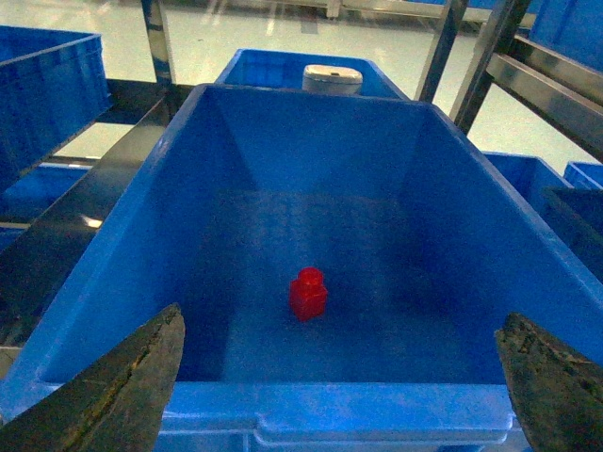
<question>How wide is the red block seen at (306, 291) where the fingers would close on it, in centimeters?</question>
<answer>4.3 cm</answer>
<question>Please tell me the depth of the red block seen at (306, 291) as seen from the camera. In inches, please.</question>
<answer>15.9 in</answer>
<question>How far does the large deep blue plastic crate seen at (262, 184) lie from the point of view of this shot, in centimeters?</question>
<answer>63.9 cm</answer>
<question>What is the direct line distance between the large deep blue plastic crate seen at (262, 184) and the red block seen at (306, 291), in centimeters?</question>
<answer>28.7 cm</answer>
